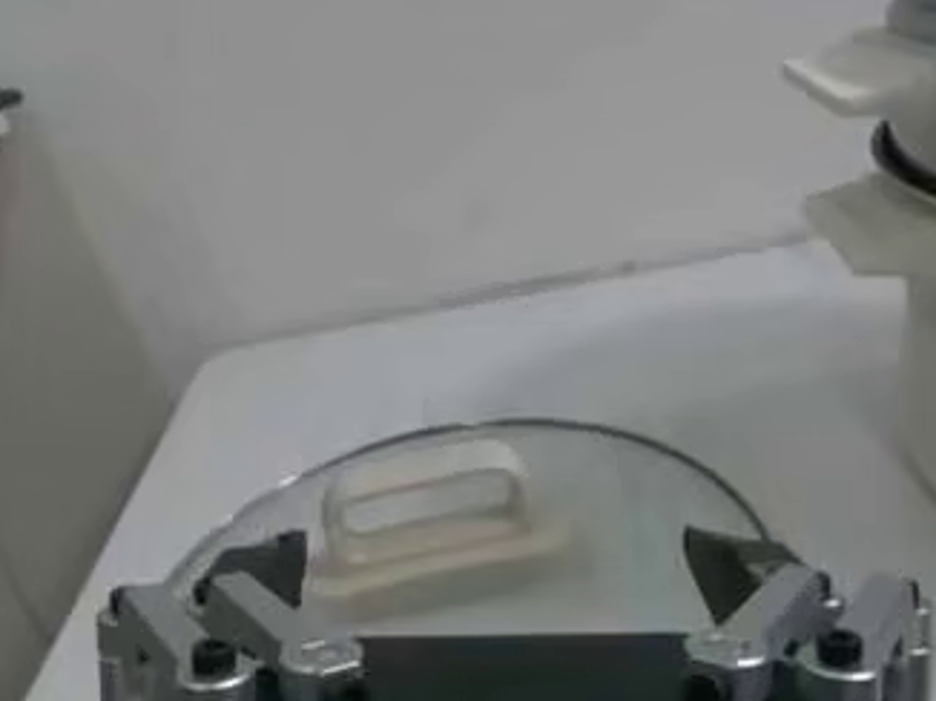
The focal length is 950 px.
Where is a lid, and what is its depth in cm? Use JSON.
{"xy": [492, 527], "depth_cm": 39.6}
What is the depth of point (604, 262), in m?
0.72
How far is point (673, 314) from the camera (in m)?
0.64
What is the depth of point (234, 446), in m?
0.59
